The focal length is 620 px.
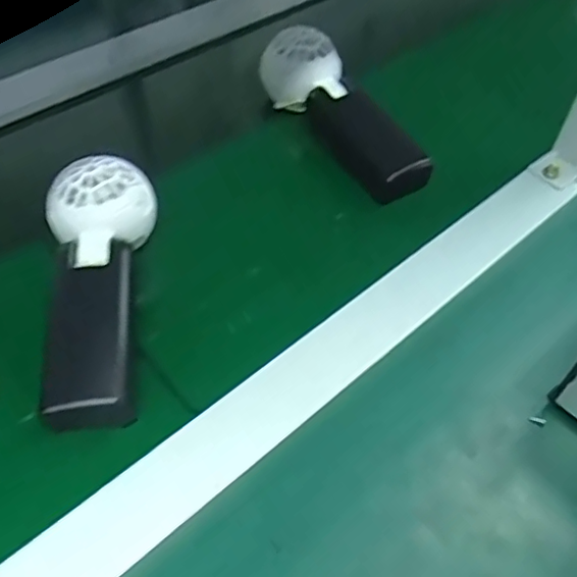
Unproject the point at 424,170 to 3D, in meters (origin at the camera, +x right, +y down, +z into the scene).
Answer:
(0.099, -0.085, 0.447)

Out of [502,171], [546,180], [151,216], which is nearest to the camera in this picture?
[151,216]

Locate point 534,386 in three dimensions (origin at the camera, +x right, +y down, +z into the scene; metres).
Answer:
(0.139, 0.056, 0.348)

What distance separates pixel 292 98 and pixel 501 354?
0.261m

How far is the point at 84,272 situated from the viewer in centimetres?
35.1

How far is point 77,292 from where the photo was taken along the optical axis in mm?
347

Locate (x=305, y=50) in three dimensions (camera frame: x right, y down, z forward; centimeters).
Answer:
(1.3, -18.1, 46.7)

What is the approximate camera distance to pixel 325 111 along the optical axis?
47.1cm

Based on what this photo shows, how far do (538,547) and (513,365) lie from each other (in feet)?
0.324

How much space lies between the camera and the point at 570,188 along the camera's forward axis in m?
0.458

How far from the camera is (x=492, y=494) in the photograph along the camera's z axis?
1.026 feet

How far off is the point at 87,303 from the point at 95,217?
5.5 cm

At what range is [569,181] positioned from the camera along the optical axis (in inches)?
18.05

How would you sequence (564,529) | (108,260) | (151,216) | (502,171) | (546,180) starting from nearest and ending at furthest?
(564,529) → (108,260) → (151,216) → (546,180) → (502,171)

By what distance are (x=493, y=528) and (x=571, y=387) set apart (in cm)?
8.3

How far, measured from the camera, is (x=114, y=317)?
13.24 inches

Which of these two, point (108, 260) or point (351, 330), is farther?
point (351, 330)

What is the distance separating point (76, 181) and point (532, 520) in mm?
311

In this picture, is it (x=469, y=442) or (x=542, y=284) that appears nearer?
(x=469, y=442)

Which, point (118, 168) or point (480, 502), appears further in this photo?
point (118, 168)

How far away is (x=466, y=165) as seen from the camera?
1.110 metres

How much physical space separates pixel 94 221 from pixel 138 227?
0.026 meters

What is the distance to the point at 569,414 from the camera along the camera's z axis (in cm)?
33.4
